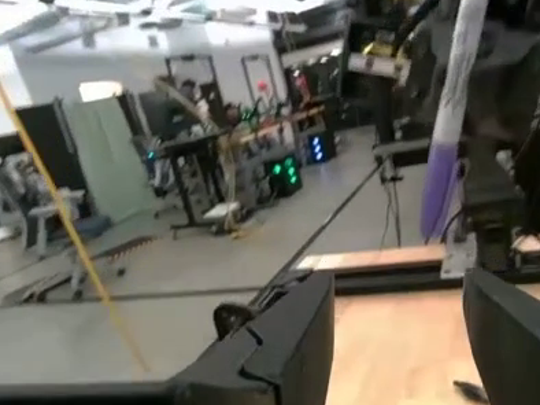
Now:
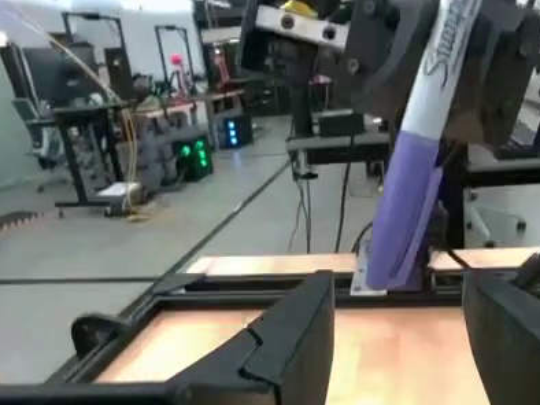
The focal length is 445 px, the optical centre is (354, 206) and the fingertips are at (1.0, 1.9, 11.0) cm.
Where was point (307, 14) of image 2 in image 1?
[383, 52]
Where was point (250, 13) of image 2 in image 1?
[343, 59]
